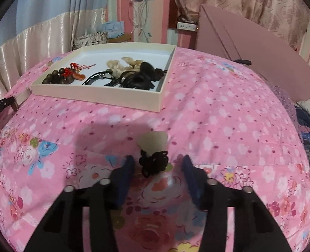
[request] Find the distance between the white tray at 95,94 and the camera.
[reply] 170 mm
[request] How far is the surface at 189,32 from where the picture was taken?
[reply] 795 mm
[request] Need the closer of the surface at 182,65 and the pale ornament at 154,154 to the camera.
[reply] the pale ornament at 154,154
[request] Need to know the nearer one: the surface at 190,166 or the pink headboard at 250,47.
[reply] the surface at 190,166
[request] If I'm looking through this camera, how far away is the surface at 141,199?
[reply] 99 mm
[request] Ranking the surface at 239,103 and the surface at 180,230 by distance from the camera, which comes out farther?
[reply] the surface at 239,103
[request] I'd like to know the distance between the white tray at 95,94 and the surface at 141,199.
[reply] 152 mm
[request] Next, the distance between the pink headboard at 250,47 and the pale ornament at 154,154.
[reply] 1117 mm
